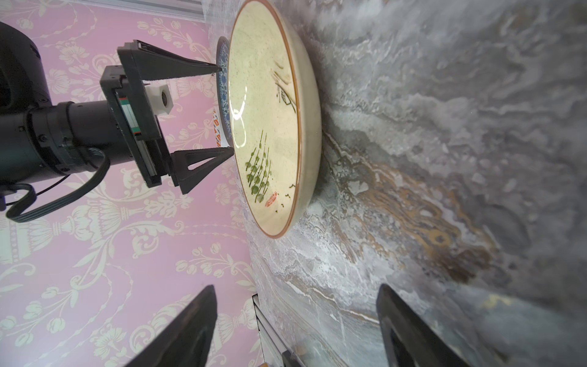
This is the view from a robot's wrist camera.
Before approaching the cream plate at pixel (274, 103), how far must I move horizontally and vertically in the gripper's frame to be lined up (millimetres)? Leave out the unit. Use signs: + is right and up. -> -18, 59
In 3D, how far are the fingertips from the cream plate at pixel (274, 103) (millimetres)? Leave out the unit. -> 157
